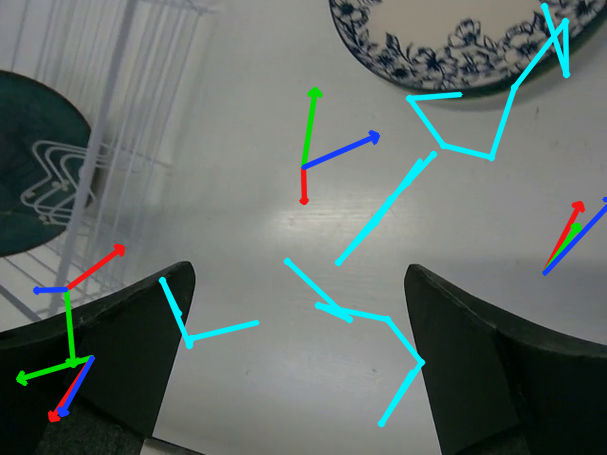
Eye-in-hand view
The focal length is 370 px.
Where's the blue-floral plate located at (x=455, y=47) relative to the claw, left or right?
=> In the photo, the blue-floral plate located at (x=455, y=47) is found to the right of the gripper.
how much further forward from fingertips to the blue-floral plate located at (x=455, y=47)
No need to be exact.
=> The forward distance from the fingertips along the gripper's axis to the blue-floral plate located at (x=455, y=47) is 226 mm.
